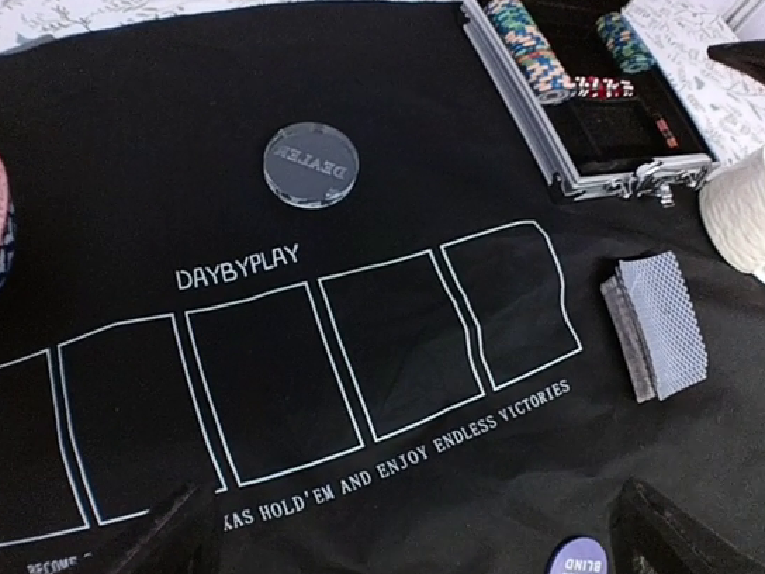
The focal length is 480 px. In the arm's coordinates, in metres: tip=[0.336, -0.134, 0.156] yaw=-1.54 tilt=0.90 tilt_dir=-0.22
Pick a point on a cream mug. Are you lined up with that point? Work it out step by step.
Cream mug: at (755, 203)
Where the gripper would land, going straight down: (333, 488)
Offset right in the picture ≈ 0.324 m
Offset up in the picture ≈ 0.195 m
Picture right, in the arm's axes = (cos(yaw), sin(yaw)) = (cos(-1.54), sin(-1.54)) = (0.031, -1.000)
Picture up, in the arm's axes = (-sin(yaw), cos(yaw)) = (1.000, 0.031)
Move = offset right × picture right + offset up × picture up = 0.324 × (0.031, -1.000) + 0.195 × (1.000, 0.031) = (0.205, -0.318) m
New position = tip + move = (0.336, -0.134) + (0.205, -0.318) = (0.541, -0.452) m
Length of the move = √(0.205² + (-0.318)²) = 0.378 m
Lined up (within 0.02 m)? 0.378 ≥ 0.02, so no
